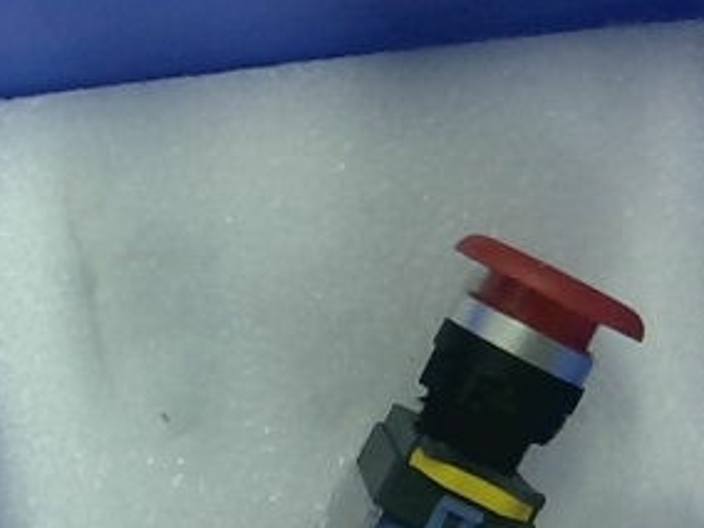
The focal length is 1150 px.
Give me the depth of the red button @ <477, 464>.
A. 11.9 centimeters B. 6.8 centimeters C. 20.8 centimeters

C

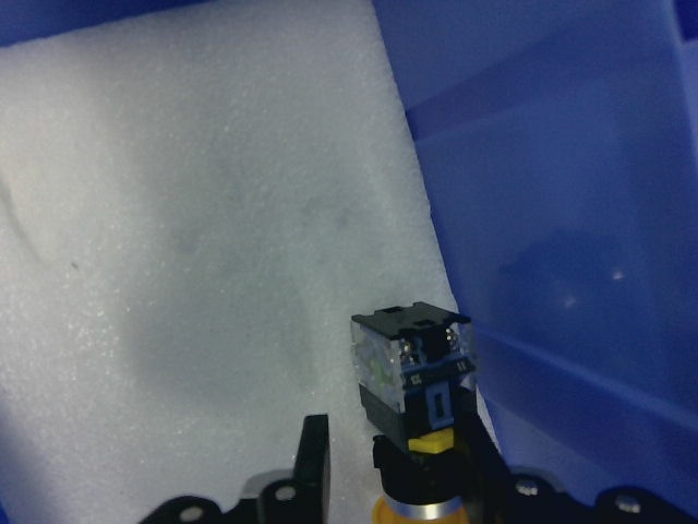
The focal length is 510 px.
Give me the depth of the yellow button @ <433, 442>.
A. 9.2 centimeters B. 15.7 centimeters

B

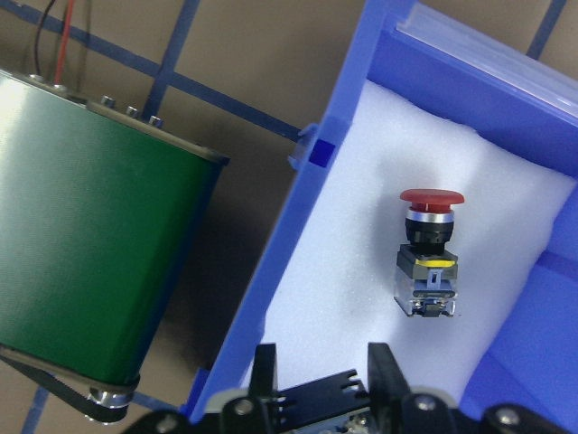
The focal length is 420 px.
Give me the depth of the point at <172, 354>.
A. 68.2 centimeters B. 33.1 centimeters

B

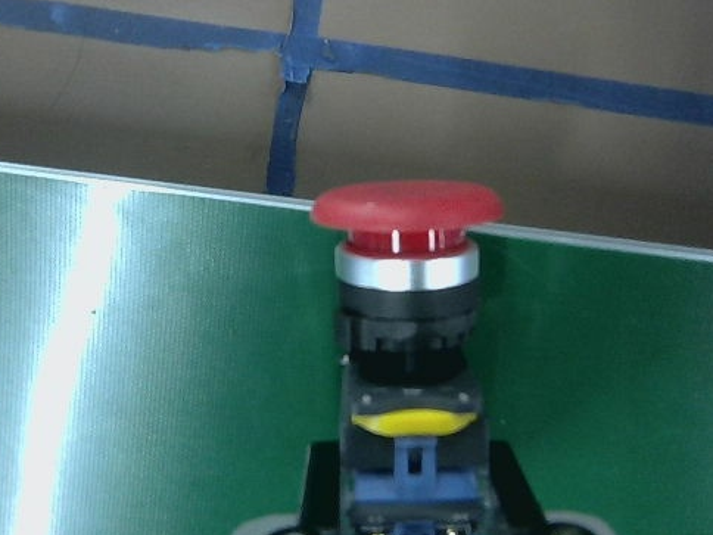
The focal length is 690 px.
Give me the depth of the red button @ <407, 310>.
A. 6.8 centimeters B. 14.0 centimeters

B

